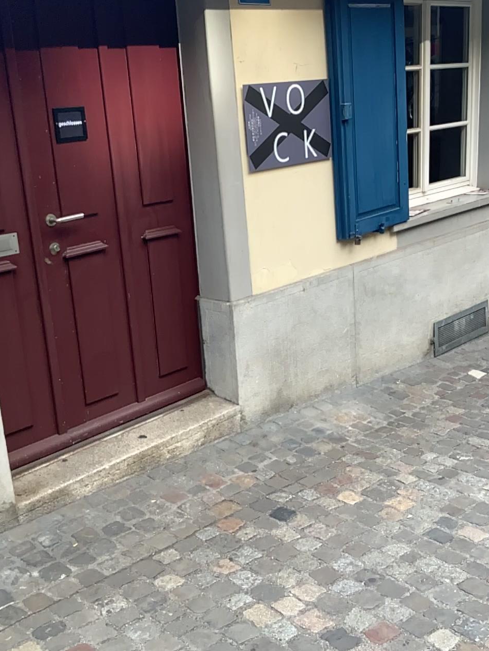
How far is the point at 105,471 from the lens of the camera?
3.41 m

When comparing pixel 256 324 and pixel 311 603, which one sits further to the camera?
pixel 256 324

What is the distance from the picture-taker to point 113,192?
11.5 feet

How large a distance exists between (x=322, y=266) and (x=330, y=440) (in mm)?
928

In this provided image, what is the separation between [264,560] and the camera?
2850 millimetres

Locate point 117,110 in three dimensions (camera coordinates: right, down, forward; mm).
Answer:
(-529, -894, 3457)

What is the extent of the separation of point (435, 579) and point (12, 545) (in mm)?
1460

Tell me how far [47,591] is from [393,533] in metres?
1.21

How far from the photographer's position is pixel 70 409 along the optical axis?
3555 millimetres

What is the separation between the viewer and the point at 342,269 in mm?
4345

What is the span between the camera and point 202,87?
3679mm

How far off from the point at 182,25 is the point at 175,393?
1.67 metres

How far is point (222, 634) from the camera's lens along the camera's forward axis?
2457mm

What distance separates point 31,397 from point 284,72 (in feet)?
6.12

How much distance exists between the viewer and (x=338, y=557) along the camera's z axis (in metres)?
2.86

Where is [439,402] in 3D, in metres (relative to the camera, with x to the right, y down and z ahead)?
(1.03, 0.40, 4.34)

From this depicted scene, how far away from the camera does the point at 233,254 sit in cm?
378

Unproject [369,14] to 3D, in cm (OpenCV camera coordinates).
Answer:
(63, -158, 416)

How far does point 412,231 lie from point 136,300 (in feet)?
6.11
